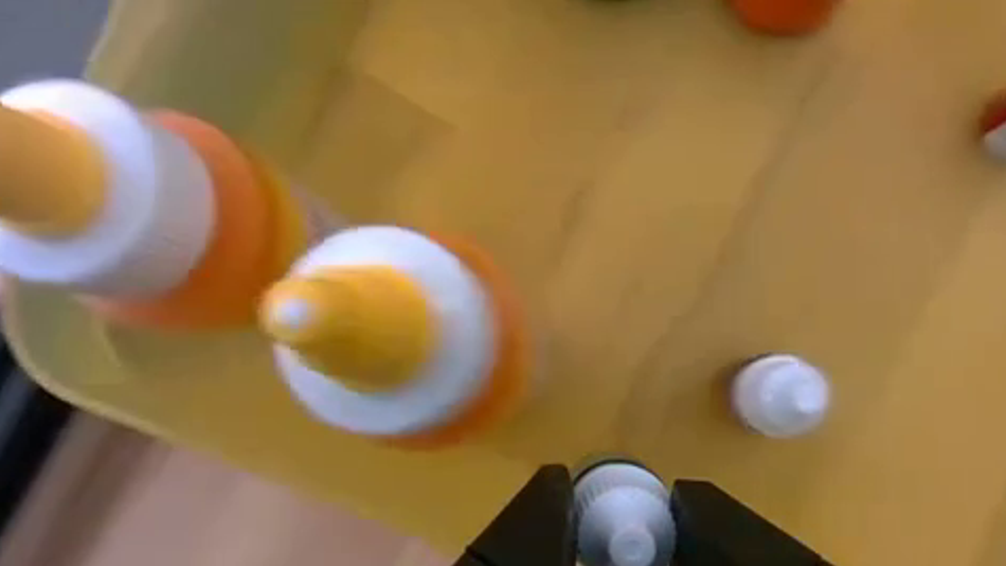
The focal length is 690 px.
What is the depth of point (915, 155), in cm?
17.9
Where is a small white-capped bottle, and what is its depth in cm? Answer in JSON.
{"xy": [780, 386], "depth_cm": 13.7}
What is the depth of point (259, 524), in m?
0.183
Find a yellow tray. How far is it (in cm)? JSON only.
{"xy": [733, 196], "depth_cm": 18.0}
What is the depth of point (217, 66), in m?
0.165
